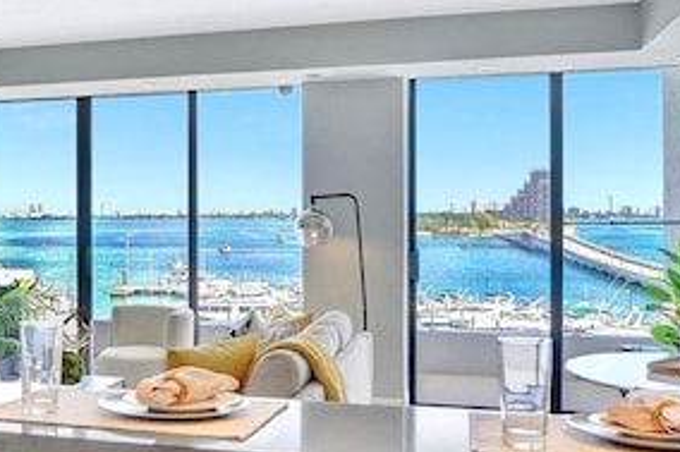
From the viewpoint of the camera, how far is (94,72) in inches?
218

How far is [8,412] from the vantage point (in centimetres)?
142

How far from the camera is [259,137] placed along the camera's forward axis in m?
6.25

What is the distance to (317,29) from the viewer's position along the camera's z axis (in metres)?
5.31

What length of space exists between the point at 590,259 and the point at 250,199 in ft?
7.61

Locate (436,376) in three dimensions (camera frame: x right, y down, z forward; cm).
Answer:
(64, 104, 601)

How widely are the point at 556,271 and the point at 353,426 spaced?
470 cm

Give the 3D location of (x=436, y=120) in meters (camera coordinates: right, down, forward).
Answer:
(0.63, -0.72, 6.00)

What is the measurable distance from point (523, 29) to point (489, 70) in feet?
1.55

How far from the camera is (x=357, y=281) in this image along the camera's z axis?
5.72m

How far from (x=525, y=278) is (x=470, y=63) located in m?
1.56

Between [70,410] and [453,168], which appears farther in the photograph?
[453,168]

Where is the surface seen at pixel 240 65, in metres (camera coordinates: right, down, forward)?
(-0.64, -1.02, 5.40)

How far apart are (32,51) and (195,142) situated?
1.35m

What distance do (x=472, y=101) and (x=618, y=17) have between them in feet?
3.92

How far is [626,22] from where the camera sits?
16.4 feet

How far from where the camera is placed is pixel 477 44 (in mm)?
5161

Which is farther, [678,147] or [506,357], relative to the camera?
[678,147]

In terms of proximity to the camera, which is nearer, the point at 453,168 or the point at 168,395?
the point at 168,395

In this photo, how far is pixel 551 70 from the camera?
18.7ft

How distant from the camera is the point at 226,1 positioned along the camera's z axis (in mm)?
4625
